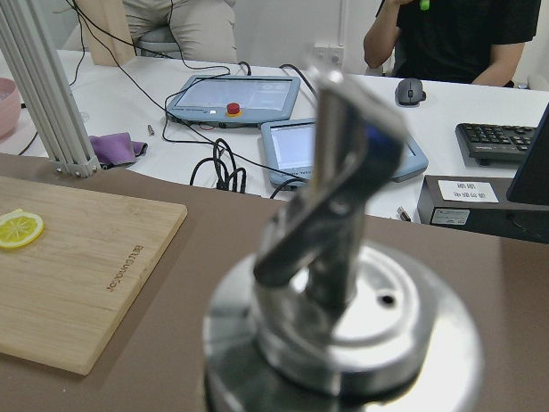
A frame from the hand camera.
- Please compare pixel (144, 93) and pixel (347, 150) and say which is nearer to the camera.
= pixel (347, 150)
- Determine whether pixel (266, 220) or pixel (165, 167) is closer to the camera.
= pixel (266, 220)
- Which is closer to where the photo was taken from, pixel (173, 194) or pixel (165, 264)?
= pixel (165, 264)
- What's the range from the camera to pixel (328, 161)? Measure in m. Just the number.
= 0.134
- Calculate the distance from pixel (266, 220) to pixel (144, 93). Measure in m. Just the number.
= 0.653
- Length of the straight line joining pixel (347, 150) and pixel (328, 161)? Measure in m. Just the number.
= 0.009
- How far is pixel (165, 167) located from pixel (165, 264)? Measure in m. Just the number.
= 0.381
